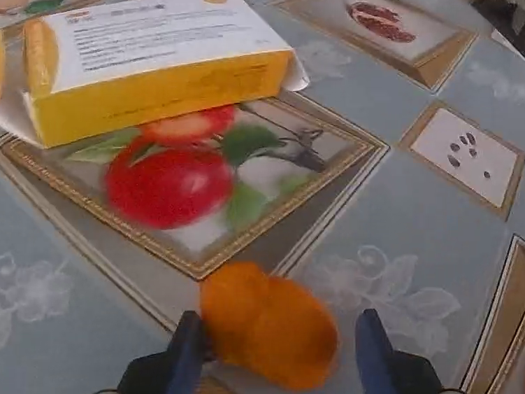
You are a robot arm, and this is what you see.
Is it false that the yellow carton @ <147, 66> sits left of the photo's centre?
No
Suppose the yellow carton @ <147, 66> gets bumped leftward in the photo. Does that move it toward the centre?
No
